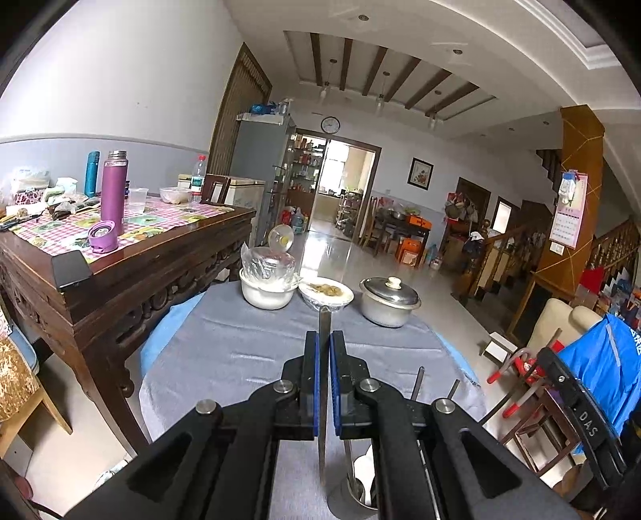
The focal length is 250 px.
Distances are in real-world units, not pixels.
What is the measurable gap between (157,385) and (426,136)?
546.9 centimetres

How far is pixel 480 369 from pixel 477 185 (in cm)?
449.7

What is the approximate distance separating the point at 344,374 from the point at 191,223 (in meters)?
0.72

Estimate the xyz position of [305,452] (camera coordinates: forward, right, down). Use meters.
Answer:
(0.320, -0.024, 0.287)

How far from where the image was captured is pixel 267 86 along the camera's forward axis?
10.103 ft

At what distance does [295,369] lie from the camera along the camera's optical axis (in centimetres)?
9.2

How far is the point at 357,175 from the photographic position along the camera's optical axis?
480.7 centimetres

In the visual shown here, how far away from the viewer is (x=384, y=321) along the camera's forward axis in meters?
0.76

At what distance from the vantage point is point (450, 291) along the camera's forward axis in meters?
3.44

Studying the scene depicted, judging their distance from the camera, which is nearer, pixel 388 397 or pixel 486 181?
pixel 388 397

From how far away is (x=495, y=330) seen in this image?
2.16 m

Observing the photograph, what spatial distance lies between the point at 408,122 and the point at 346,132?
1284 millimetres

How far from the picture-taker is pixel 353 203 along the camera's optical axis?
5.04 meters

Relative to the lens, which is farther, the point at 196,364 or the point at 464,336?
the point at 464,336

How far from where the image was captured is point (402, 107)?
339.3 centimetres

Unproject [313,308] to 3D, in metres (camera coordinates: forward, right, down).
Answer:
(0.783, -0.021, 0.108)

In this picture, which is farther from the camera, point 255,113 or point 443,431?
point 255,113
